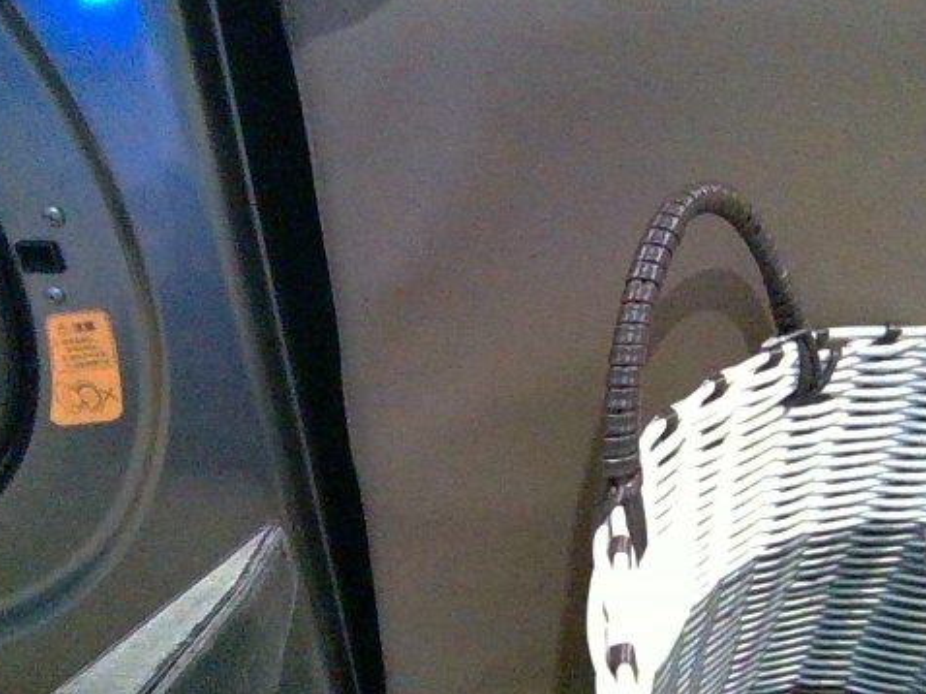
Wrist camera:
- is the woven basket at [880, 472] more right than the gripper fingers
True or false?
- True.
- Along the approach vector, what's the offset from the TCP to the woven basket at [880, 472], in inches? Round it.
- 7 inches ahead.
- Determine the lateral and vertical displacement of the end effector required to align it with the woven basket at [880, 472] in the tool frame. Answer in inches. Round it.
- It's 6 inches to the right and 5 inches down in the gripper's frame.
